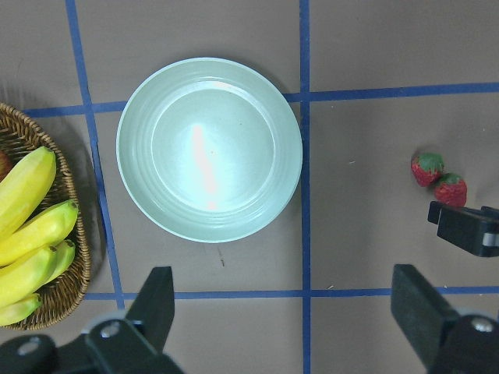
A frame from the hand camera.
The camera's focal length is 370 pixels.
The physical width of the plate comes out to 7.6 inches.
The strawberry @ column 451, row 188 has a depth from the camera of 15.0 inches.
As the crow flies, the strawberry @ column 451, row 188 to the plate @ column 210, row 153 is 10.1 inches.
